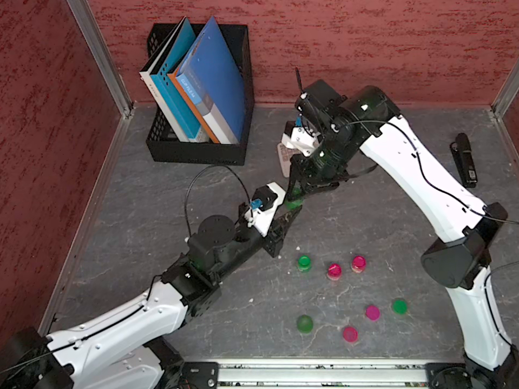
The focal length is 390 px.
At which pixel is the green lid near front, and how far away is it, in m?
(305, 323), 0.826 m
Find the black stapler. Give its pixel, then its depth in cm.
(461, 148), 110.1 cm
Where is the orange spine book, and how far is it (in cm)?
(212, 138), 102.0 cm
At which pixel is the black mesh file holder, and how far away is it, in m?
(164, 144), 1.097 m
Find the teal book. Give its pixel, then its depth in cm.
(163, 81), 88.8 cm
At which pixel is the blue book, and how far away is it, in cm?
(209, 72), 92.4 cm
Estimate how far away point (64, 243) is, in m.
0.961
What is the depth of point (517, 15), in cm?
101.9
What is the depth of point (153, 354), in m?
0.651
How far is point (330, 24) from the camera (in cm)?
103.8
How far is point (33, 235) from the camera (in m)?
0.841
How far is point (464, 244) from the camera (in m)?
0.494
